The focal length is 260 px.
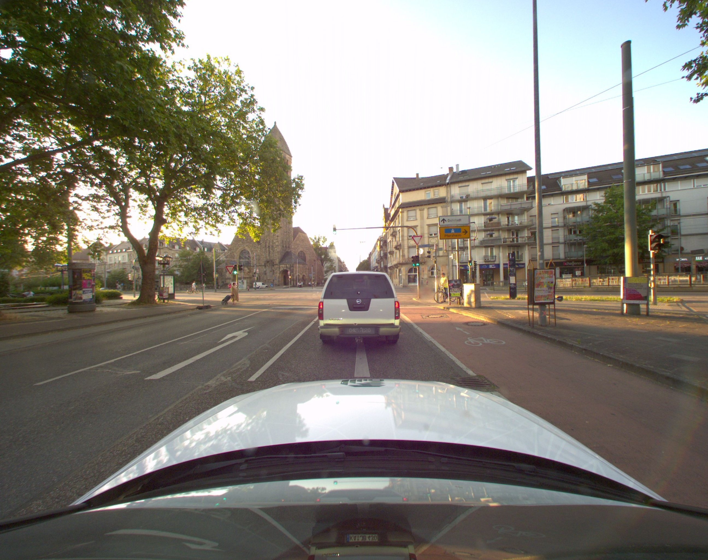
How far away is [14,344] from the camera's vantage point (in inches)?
312

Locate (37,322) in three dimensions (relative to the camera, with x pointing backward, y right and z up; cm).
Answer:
(-1164, -1414, -190)

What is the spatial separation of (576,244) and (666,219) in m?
11.0

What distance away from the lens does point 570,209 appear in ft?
145

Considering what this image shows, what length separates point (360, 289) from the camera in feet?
21.2

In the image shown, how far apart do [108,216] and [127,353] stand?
87.1 ft

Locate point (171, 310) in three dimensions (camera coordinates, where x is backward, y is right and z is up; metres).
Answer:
(-15.49, -10.94, -1.85)

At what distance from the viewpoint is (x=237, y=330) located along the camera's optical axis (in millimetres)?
8551

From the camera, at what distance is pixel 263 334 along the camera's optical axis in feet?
25.3

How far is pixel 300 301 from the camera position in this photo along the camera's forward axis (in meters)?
19.5

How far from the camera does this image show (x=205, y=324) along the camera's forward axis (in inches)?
409

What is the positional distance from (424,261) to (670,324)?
4252cm

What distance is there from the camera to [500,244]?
4523cm

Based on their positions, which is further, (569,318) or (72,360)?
(569,318)

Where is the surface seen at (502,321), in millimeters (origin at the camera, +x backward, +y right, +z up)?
(-7889, 4265, -1254)

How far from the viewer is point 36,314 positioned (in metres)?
14.8

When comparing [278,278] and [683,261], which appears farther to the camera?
[278,278]

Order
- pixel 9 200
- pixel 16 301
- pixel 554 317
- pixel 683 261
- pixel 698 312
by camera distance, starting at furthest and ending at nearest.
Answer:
pixel 683 261 > pixel 16 301 > pixel 9 200 > pixel 698 312 > pixel 554 317

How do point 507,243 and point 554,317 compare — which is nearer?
point 554,317

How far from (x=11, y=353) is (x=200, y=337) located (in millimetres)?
4508

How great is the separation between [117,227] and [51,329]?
1740 centimetres

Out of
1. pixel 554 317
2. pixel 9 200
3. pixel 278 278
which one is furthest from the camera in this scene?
pixel 278 278

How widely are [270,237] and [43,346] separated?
74.1 meters
